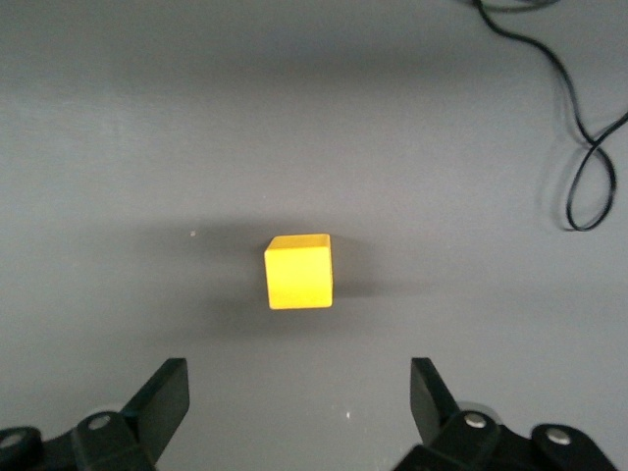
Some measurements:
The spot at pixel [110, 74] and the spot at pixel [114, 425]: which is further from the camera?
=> the spot at pixel [110, 74]
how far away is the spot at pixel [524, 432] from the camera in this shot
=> 37.3 centimeters
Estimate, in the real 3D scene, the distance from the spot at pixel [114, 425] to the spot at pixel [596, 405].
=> 43.2 centimeters
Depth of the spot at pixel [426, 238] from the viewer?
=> 33.7 centimeters
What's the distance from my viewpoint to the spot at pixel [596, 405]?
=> 36.4 centimeters
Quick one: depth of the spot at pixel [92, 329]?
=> 36.8 centimeters
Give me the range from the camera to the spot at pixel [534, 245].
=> 33.4 centimeters
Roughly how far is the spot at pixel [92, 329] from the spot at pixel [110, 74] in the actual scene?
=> 23.8 centimeters
